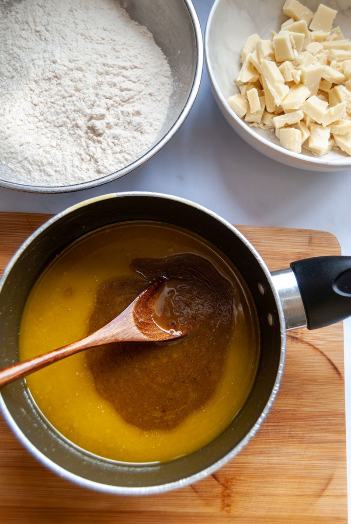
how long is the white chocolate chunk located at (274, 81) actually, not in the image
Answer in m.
I'd put the white chocolate chunk located at (274, 81) at 0.028 metres.
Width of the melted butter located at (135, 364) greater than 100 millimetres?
yes
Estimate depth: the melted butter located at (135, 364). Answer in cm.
Estimated at 44.3 centimetres.
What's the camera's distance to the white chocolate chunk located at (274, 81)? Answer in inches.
Depth: 17.7 inches.
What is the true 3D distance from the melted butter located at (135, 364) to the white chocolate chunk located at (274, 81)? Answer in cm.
Around 20.5 centimetres.
